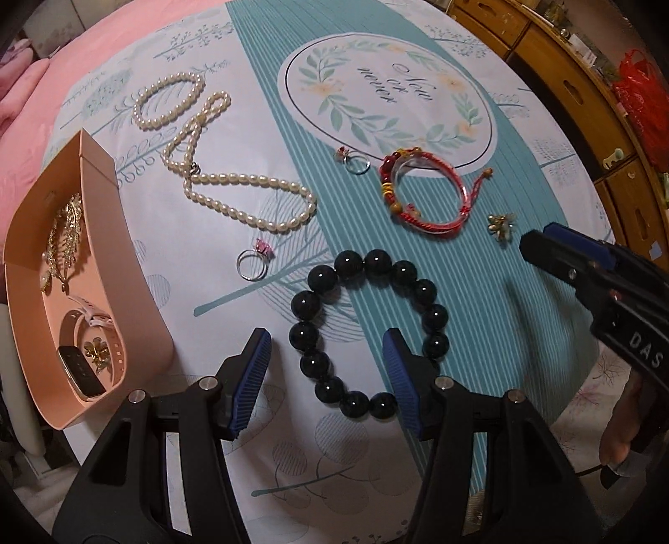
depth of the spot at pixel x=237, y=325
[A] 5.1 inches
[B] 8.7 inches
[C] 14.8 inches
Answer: A
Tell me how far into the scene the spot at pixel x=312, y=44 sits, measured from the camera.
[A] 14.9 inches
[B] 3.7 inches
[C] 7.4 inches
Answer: C
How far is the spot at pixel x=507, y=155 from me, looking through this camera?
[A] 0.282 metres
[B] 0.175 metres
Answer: B
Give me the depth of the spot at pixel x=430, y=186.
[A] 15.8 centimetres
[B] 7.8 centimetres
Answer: A
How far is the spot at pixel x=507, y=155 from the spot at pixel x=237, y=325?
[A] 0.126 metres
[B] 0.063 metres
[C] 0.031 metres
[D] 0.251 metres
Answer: D
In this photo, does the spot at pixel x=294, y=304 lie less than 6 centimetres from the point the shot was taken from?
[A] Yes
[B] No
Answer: B
